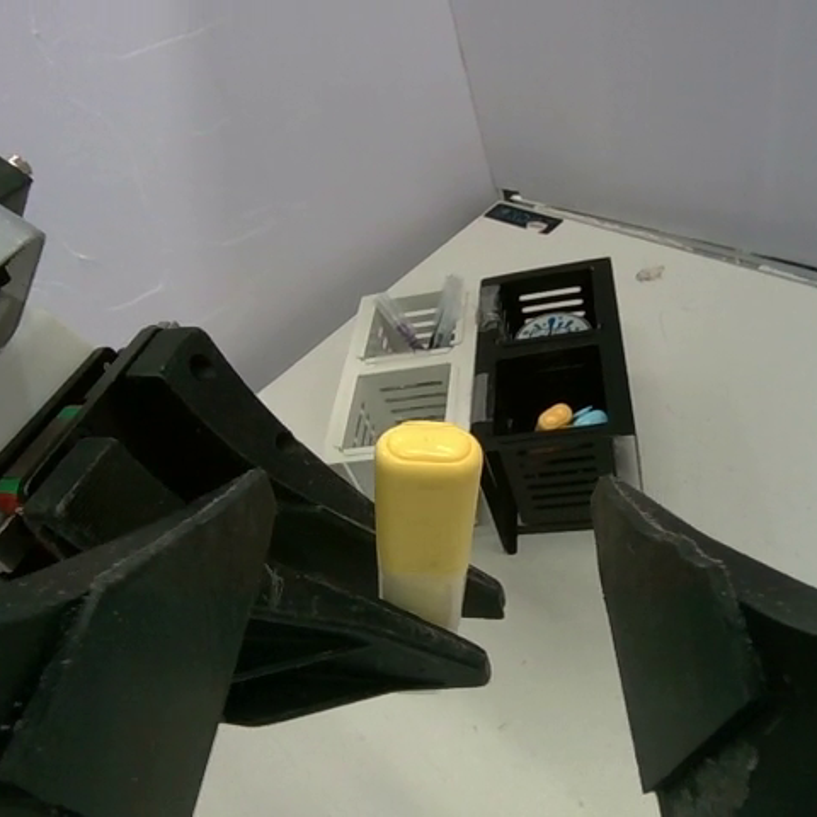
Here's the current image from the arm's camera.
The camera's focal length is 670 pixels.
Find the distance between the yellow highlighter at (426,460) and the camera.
141 mm
